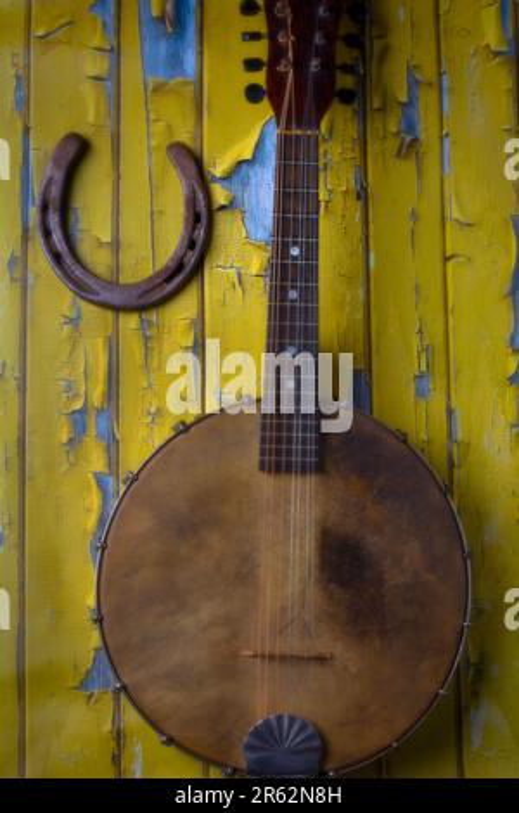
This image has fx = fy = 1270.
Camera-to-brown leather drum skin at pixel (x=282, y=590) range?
84.2 cm
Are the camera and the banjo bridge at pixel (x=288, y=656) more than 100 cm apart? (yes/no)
no
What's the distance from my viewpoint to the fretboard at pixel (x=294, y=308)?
85.4 cm
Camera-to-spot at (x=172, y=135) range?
93.5 cm
